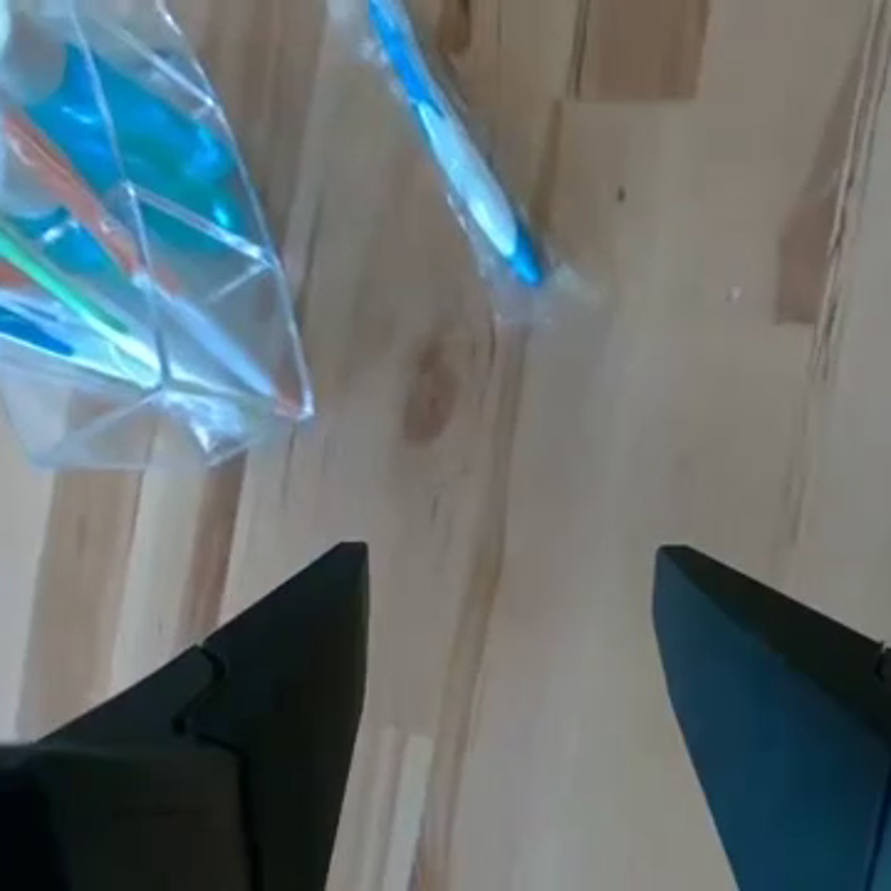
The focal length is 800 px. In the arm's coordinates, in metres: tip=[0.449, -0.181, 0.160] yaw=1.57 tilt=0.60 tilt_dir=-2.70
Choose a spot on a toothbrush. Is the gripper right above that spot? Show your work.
Toothbrush: at (446, 137)
Spot straight below the gripper: (601, 597)
Error right in the image ≈ -0.042 m
Error up in the image ≈ 0.148 m
Image right, in the arm's axes = (cos(yaw), sin(yaw)) = (cos(1.57), sin(1.57)) = (0.001, 1.000)
Image up, in the arm's axes = (-sin(yaw), cos(yaw)) = (-1.000, 0.001)
Move = error right * image right + error up * image up = -0.042 * (0.001, 1.000) + 0.148 * (-1.000, 0.001) = (-0.148, -0.042) m
Target = tip + move = (0.449, -0.181) + (-0.148, -0.042) = (0.301, -0.223) m
Distance to move = sqrt((-0.148)^2 + (-0.042)^2) = 0.154 m
Lined up (within 0.02 m)? 0.154 >= 0.02, so no
